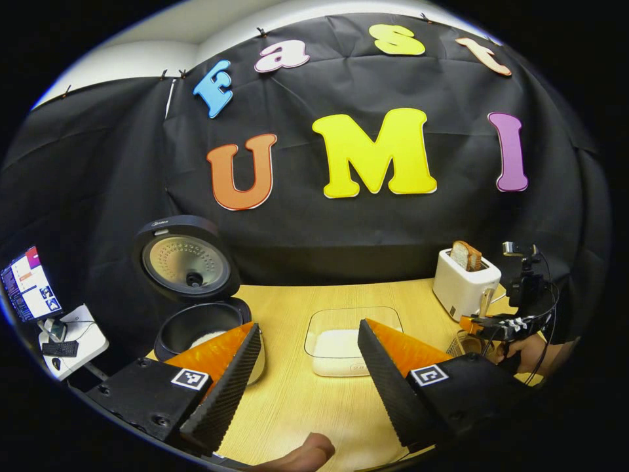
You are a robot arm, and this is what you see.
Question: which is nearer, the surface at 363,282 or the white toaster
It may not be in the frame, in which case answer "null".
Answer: the white toaster

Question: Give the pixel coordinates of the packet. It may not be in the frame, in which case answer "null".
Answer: null

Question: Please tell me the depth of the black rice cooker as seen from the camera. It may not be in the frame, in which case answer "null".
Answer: 39.4cm

